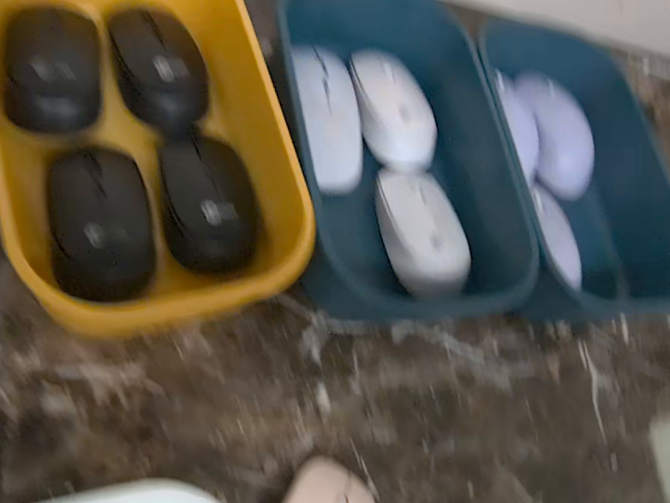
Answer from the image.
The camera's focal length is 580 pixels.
(1) Does the width of the matte black oval wireless mouse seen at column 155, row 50 exceed 100 millimeters? Yes or no?
Solution: No.
(2) Does the matte black oval wireless mouse have to move left or right to be centred horizontally in the picture?
Solution: Right.
